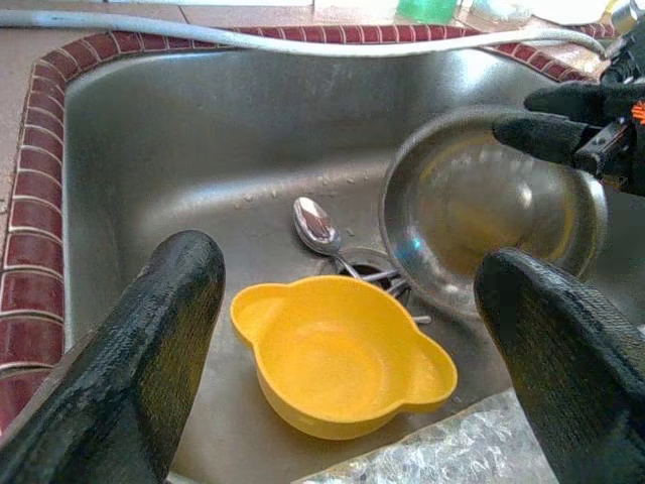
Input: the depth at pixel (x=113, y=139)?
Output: About 0.31m from the camera.
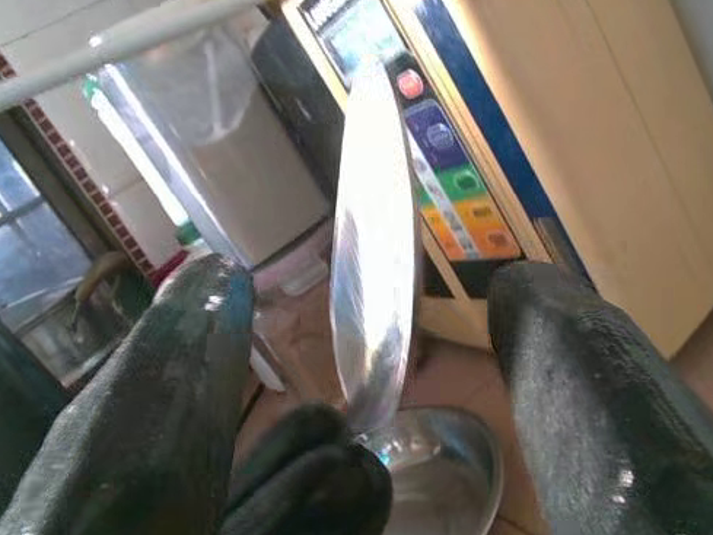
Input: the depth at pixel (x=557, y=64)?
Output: About 0.28m from the camera.
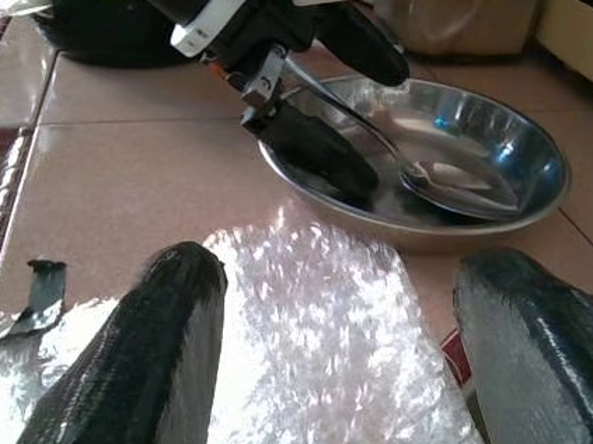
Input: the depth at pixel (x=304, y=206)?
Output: About 0.30m from the camera.
